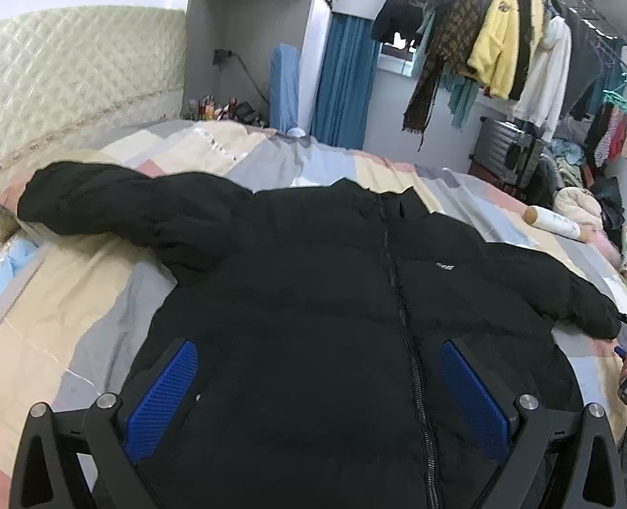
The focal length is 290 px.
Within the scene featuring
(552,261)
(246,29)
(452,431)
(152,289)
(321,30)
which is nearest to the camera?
(452,431)

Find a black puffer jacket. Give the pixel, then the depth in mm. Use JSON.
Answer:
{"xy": [321, 305], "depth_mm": 323}

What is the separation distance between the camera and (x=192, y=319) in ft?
0.930

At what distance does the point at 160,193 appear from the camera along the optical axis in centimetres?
36.1

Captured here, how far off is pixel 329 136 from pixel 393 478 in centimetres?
216.5

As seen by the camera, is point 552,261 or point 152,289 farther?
point 552,261

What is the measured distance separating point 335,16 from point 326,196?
6.080 ft

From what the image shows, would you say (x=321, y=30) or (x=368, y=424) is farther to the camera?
(x=321, y=30)

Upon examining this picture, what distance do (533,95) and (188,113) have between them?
1762 millimetres

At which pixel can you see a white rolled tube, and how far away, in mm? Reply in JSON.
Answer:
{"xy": [554, 223], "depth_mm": 728}

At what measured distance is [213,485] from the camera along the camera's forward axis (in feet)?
0.488

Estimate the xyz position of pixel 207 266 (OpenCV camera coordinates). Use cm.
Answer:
(-13.6, 1.5, 35.1)

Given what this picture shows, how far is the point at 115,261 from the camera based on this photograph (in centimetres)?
34.9

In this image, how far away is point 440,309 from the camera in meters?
0.351

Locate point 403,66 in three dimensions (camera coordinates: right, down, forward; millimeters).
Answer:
(664, -1405, 1733)

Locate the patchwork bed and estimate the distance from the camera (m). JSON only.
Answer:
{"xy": [74, 295], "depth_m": 0.288}

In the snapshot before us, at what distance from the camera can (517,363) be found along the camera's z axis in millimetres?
289

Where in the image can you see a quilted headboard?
(41,91)

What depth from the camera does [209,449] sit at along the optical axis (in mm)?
174

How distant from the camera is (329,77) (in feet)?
5.873

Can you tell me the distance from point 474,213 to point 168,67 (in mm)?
1127
